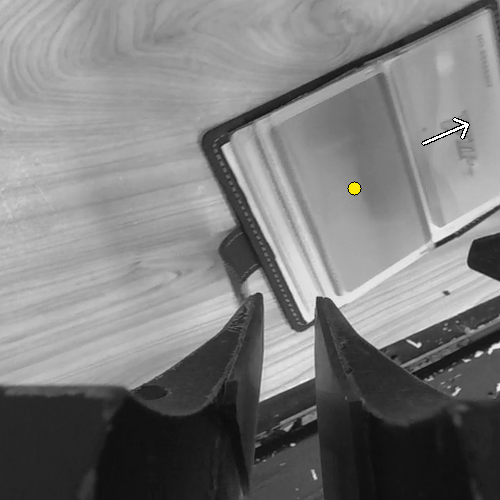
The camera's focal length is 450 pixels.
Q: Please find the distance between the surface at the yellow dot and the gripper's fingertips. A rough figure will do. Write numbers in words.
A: Eight centimetres
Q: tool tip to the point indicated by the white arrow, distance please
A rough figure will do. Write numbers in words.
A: Fourteen centimetres
